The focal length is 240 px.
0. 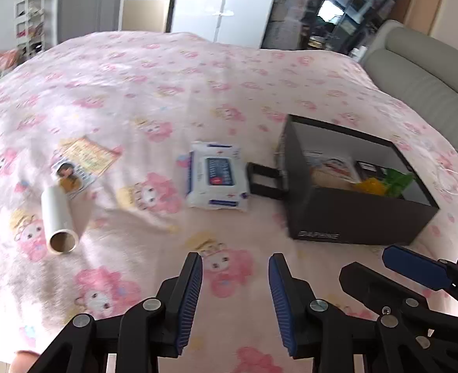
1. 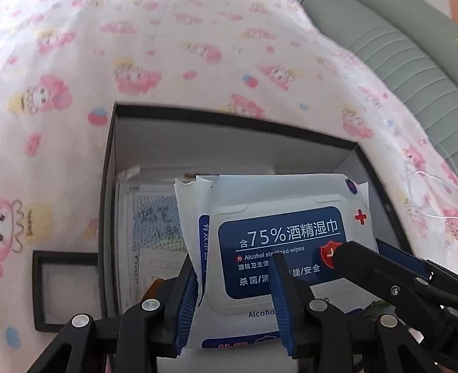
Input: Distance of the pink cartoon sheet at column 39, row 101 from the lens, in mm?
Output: 228 mm
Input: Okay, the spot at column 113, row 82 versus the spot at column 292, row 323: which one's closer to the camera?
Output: the spot at column 292, row 323
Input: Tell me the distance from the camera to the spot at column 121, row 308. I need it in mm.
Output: 145 mm
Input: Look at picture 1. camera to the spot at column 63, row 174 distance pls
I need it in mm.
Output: 205 mm
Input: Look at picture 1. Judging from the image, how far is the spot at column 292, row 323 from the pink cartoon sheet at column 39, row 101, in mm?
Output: 354 mm
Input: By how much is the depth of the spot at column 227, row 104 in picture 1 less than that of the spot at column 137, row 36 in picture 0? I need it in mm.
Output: 630 mm
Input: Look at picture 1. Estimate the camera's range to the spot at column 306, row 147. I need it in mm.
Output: 268 mm
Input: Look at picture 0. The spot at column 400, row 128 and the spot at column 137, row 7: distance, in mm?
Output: 2147 mm
